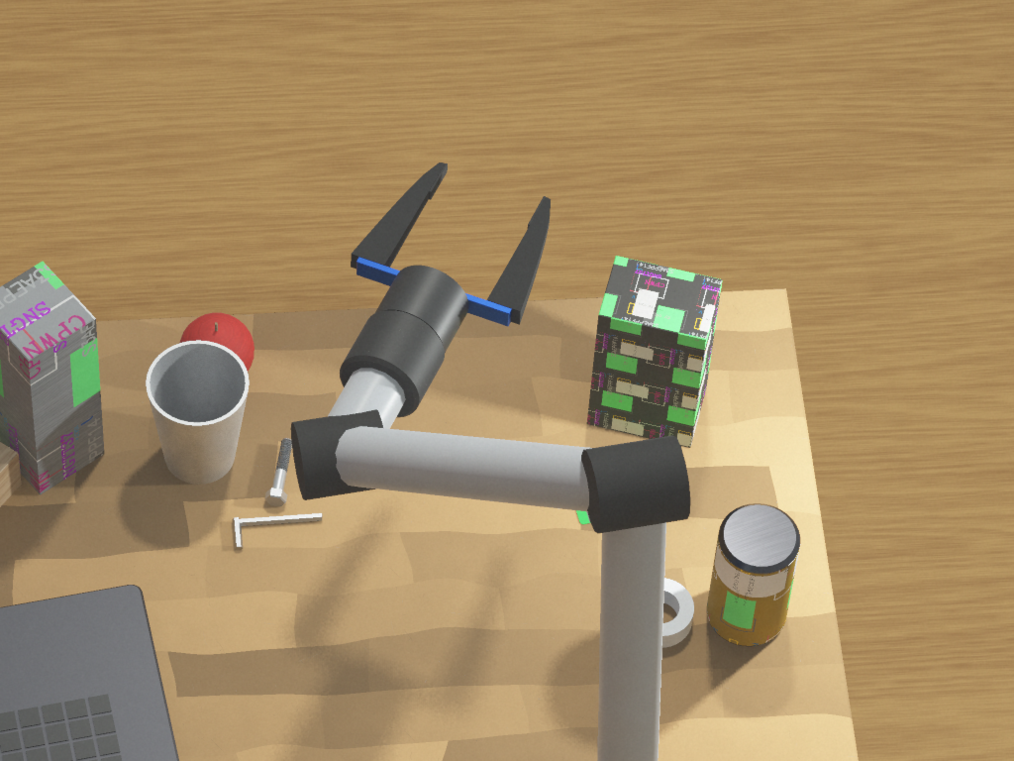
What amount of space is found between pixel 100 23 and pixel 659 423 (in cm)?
162.7

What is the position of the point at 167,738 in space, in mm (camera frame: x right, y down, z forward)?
(-271, 286, 3408)

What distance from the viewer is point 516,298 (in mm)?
3293

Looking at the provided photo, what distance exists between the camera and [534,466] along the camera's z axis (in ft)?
9.903

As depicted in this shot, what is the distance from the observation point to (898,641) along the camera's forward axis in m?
4.594

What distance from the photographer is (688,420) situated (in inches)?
140.42

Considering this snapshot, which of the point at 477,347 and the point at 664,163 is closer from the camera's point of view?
the point at 477,347

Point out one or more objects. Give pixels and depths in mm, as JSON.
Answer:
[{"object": "box", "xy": [653, 350], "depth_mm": 3497}, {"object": "can", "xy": [753, 574], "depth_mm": 3397}]

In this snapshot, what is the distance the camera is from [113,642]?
11.338 feet

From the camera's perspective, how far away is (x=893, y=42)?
16.591ft

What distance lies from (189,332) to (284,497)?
0.542 feet

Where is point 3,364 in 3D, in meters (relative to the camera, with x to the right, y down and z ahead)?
(-0.405, -0.013, 3.437)

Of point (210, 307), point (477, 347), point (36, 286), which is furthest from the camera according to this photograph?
point (210, 307)

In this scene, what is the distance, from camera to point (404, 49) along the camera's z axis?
5019 mm

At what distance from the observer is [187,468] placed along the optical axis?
11.595 feet

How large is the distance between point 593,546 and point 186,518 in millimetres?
338

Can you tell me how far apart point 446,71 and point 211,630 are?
1633 mm

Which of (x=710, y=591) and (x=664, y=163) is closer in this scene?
(x=710, y=591)
